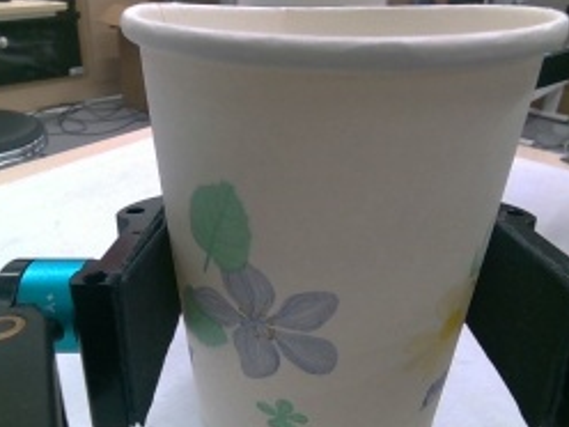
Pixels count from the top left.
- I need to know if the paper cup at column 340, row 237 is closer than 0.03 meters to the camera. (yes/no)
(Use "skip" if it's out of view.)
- no
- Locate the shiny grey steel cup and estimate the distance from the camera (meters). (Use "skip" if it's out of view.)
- skip
